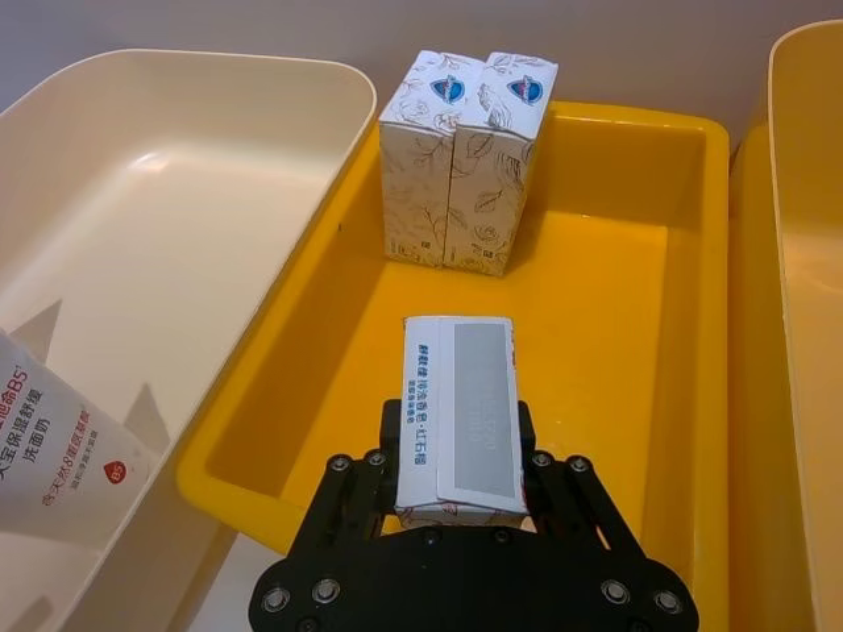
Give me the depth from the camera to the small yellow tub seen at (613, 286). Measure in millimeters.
289 mm

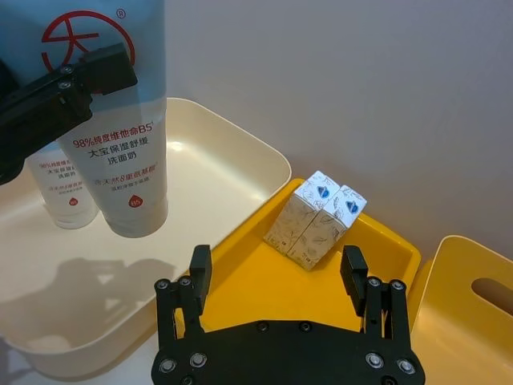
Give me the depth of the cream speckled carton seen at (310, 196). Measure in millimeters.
348 mm

